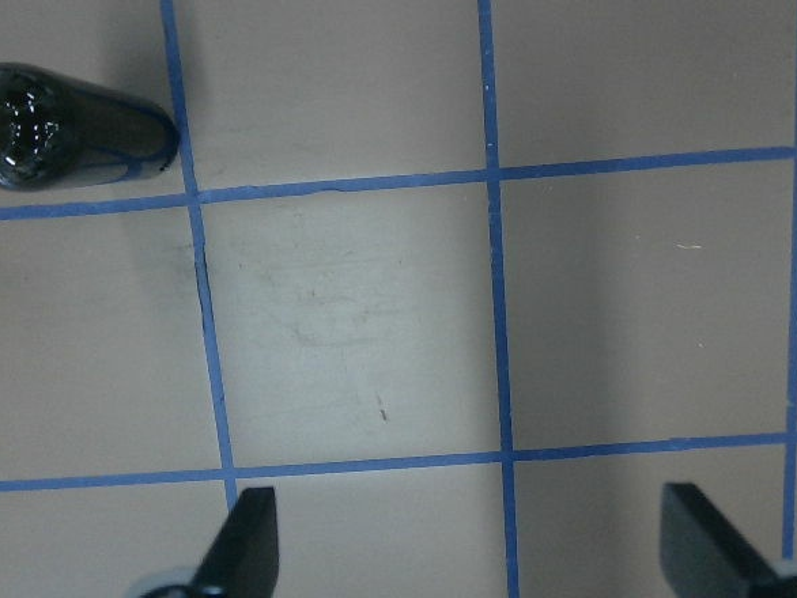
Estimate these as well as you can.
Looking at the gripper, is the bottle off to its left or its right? Left
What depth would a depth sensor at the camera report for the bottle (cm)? 34.3cm
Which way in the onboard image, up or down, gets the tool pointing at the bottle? Up
